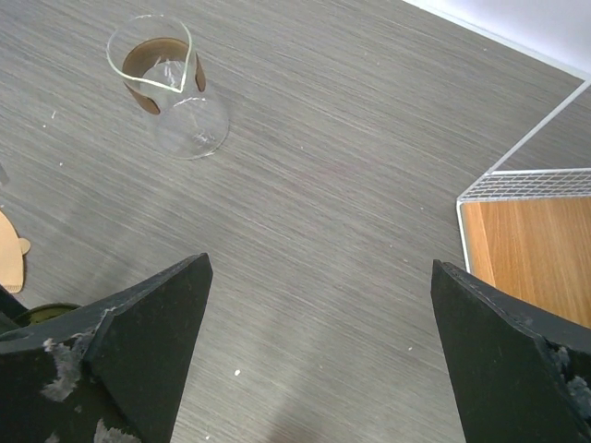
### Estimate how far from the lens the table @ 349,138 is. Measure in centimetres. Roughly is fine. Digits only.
47

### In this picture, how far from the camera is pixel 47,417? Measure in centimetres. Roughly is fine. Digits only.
7

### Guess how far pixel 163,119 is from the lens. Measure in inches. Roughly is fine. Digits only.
17

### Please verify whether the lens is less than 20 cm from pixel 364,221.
No.

